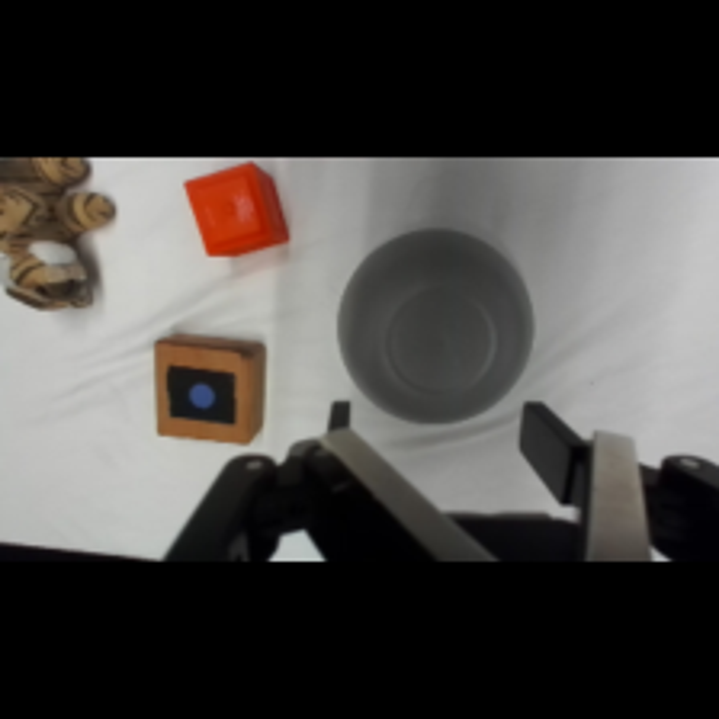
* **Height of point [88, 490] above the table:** 0 millimetres.
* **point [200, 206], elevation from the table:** 52 millimetres.
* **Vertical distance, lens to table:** 359 millimetres.
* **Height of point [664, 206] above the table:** 0 millimetres.
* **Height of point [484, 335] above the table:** 66 millimetres.
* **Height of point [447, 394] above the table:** 65 millimetres.
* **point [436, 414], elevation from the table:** 59 millimetres.
